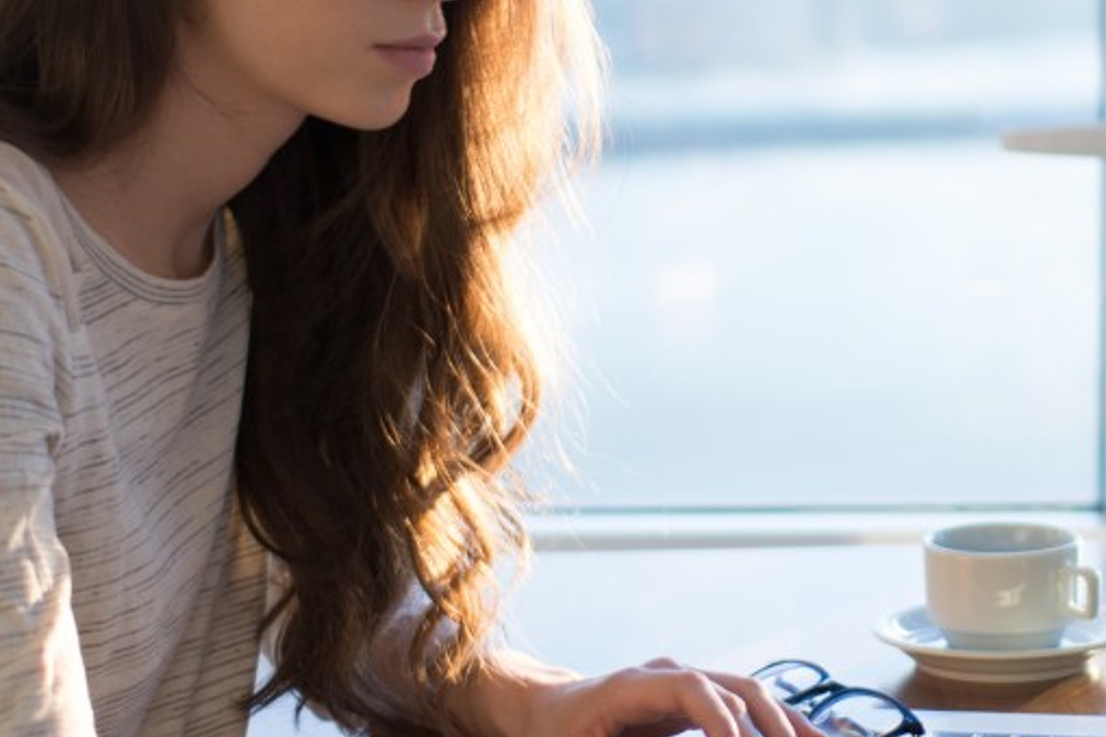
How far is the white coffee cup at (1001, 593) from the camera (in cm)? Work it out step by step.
Edges: (924, 585), (1100, 585)
Actual span ≈ 9.8 cm
Apparent span = 1100 − 924 = 176 px
Focal length ≈ 2330 px
Depth = focal length × actual span / apparent span = 2330 × 9.8 / 176 = 129.7 cm
